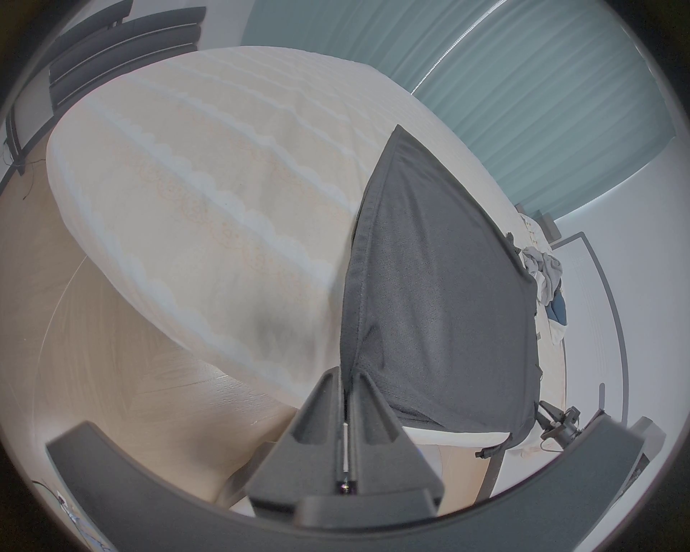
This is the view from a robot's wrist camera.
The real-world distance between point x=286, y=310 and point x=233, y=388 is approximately 0.472 meters.
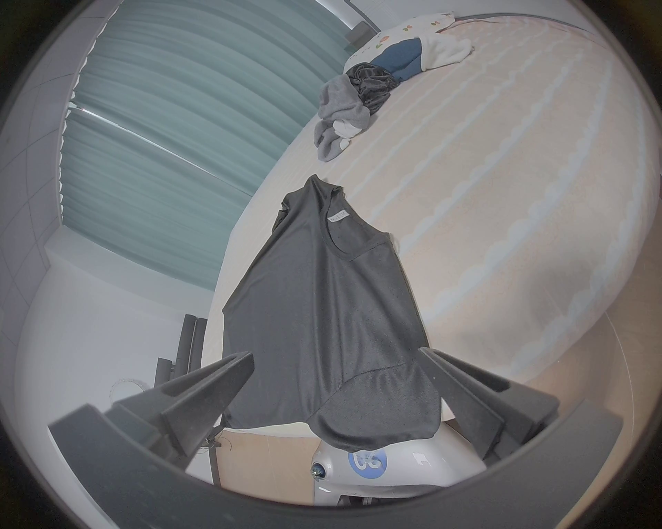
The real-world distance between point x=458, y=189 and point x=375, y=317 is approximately 0.164 meters.
